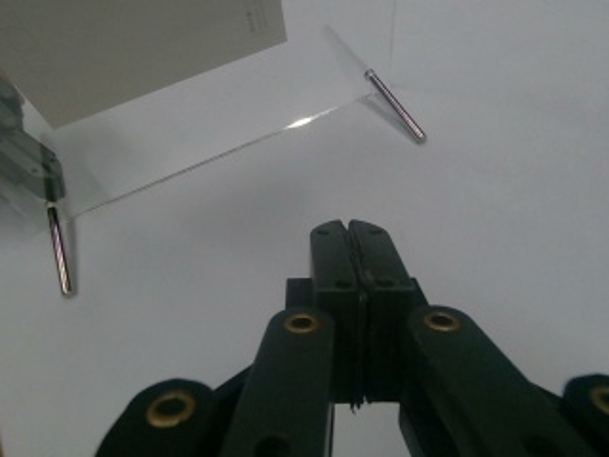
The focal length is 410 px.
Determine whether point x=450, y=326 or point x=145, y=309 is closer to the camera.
point x=450, y=326

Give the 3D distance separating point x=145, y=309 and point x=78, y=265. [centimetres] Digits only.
5.8

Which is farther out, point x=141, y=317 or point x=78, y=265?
point x=78, y=265

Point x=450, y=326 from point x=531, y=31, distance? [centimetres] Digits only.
31.5

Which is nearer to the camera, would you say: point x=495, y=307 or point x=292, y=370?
point x=292, y=370

